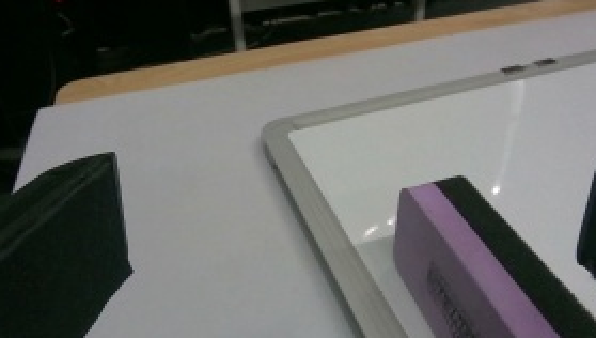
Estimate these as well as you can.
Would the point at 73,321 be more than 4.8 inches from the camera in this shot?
No.
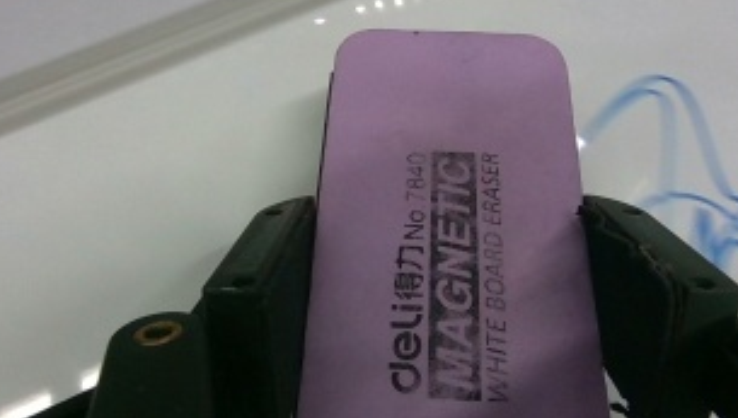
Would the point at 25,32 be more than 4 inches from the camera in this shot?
Yes.
